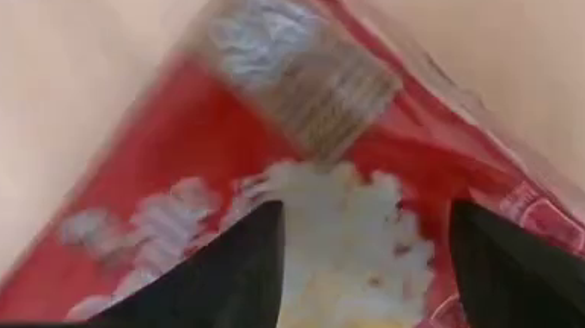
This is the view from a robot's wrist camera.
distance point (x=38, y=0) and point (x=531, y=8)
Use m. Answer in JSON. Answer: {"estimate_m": 0.121}
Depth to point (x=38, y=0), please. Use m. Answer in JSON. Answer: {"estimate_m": 0.124}
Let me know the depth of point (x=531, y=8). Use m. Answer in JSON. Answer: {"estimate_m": 0.112}
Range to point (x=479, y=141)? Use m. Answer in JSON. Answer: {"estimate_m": 0.116}
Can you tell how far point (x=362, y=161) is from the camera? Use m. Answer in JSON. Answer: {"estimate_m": 0.119}
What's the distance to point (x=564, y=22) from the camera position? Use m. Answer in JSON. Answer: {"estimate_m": 0.112}
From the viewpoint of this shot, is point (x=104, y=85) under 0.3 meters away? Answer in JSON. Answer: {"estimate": true}
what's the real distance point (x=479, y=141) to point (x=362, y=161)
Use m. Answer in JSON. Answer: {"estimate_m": 0.028}
